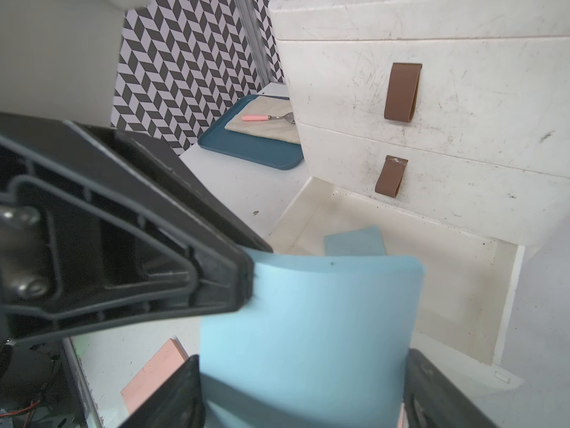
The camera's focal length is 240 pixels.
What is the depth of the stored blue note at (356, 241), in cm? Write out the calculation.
Real size ≈ 7.8 cm
Endpoints: (324, 244), (382, 240)
Size in pixels = √((382 − 324)² + (244 − 240)²) = 58 px
Distance = focal length × real size / size in pixels = 240 × 7.8 / 58 = 32.3 cm
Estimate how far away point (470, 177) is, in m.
0.189
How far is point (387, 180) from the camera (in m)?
0.230
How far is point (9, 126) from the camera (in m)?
0.064
